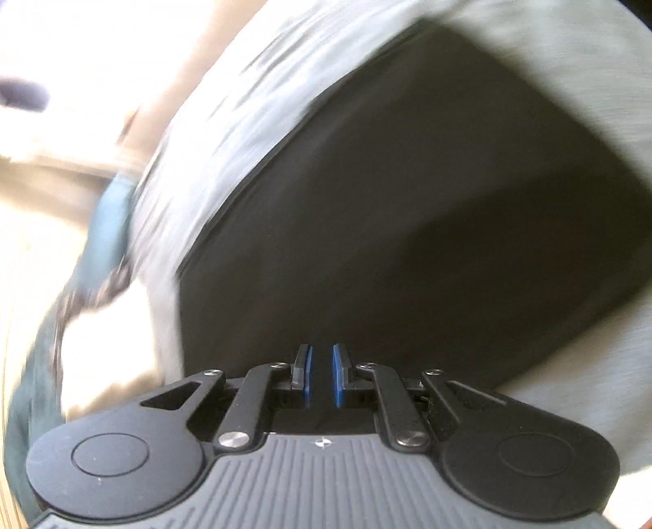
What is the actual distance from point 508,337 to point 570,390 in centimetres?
4.4

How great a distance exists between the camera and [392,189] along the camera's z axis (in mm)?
186

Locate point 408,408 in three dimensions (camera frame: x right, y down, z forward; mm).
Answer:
(21, 33, 70)

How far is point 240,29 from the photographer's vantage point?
3.558 feet

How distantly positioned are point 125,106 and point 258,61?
149.7cm

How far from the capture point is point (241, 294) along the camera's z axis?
11.09 inches

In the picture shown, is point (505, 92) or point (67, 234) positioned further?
point (67, 234)

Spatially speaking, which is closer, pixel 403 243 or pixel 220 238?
pixel 403 243

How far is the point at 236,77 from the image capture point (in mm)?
497

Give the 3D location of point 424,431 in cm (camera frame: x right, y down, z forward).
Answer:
(2.2, 3.4, 5.9)

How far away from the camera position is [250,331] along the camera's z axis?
0.855ft

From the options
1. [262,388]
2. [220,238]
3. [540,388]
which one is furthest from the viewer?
[220,238]

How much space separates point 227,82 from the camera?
1.743ft

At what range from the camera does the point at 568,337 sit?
0.105 meters

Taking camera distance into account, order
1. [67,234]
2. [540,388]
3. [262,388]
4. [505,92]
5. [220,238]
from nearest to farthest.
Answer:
1. [262,388]
2. [540,388]
3. [505,92]
4. [220,238]
5. [67,234]

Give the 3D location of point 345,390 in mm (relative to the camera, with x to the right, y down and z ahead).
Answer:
(7, 35, 90)

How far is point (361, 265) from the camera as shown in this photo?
19.2 cm

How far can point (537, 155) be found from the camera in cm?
12.3

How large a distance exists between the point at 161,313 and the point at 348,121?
41.0 cm

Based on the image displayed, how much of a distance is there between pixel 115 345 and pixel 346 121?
52.3 cm

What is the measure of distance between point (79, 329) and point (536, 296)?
74.0 cm

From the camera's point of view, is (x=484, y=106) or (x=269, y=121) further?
(x=269, y=121)

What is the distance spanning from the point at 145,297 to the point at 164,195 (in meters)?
0.236
